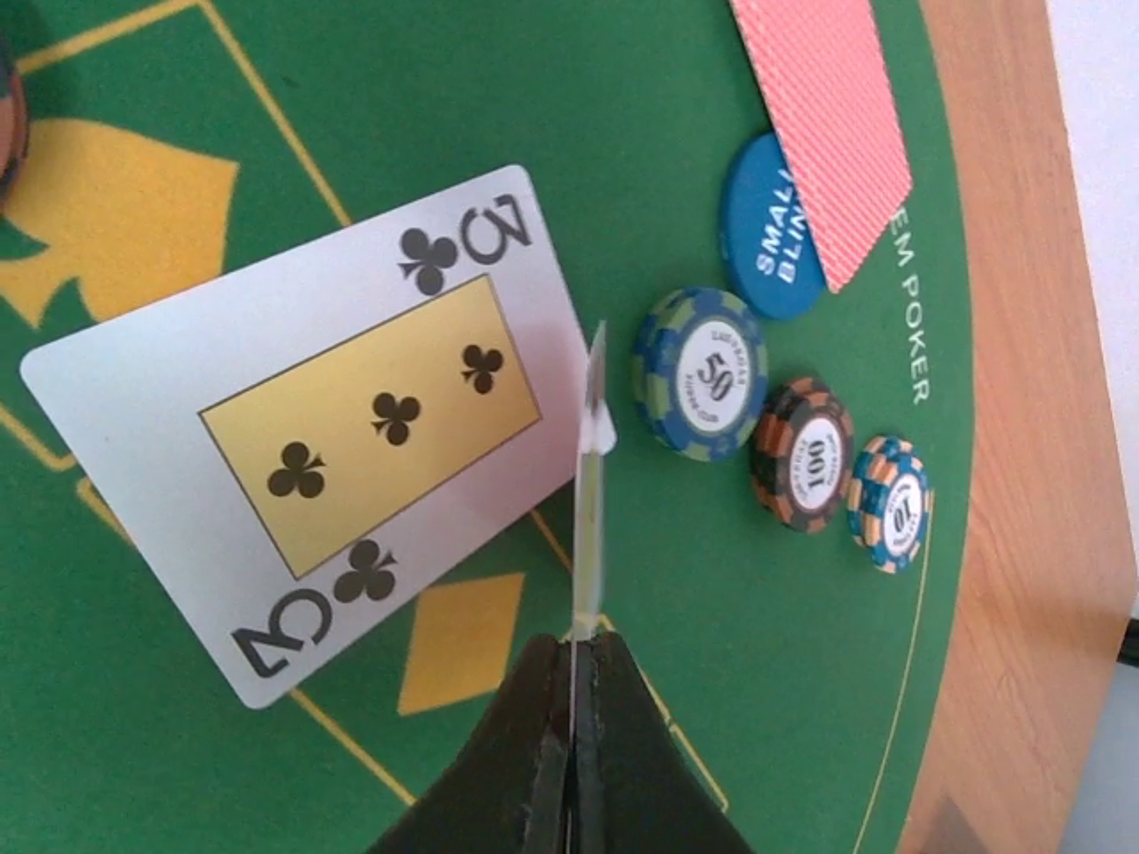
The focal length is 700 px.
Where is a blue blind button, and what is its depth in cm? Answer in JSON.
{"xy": [766, 241], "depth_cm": 18.2}
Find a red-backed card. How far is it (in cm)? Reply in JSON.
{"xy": [828, 127], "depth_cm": 19.6}
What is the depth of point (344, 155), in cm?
11.3
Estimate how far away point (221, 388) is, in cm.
10.5
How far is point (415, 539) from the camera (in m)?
0.128
